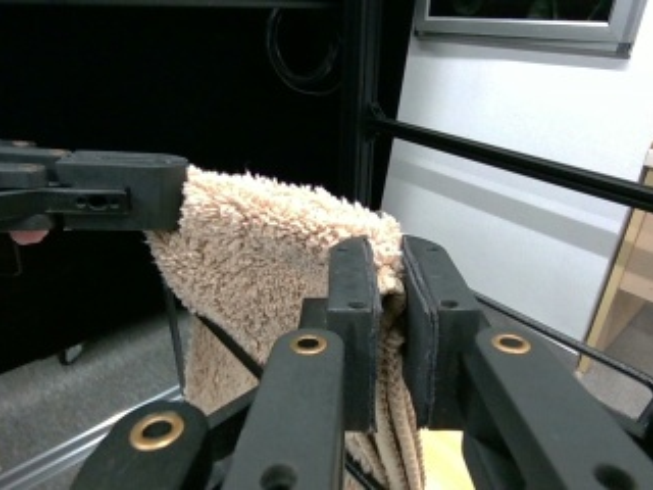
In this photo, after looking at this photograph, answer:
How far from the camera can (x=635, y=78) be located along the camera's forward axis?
0.987 m

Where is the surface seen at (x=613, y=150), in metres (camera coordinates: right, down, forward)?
(0.712, -0.236, 1.062)

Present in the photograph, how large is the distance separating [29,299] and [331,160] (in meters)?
0.981

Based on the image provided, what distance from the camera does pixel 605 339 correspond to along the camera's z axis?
134.7cm

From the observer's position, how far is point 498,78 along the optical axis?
4.038 ft

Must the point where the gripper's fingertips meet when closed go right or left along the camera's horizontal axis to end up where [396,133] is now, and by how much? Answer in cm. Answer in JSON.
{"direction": "right", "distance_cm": 18.2}

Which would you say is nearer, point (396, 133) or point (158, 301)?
point (396, 133)

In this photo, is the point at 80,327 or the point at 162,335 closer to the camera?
the point at 80,327

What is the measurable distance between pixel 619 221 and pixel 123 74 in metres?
1.269

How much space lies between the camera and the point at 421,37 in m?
1.383

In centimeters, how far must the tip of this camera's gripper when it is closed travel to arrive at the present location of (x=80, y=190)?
10.5

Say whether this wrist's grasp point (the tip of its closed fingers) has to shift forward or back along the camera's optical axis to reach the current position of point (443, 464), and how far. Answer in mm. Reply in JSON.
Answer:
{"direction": "forward", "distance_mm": 325}

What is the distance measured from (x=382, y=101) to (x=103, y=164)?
1.395 m

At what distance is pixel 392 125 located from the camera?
1.218 meters

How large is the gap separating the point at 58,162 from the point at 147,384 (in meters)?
1.361

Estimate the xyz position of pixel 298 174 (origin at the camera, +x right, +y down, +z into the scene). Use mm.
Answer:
(-90, -235, 1486)

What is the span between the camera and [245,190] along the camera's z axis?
163mm

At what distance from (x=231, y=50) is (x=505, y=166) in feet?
2.466

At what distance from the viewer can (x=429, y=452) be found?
450 millimetres

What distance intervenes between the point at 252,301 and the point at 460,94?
1342mm

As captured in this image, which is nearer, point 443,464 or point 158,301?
point 443,464

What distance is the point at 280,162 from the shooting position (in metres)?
1.416

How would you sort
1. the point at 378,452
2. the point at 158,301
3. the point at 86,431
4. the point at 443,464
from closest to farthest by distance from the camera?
the point at 378,452 < the point at 443,464 < the point at 86,431 < the point at 158,301

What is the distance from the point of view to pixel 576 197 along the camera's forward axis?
117.3cm

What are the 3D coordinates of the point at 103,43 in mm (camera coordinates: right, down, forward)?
(-484, -437, 977)

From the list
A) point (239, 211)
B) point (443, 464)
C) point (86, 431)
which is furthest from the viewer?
point (86, 431)

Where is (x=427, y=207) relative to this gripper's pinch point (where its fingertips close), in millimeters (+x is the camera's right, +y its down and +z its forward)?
(353, -145, 1476)
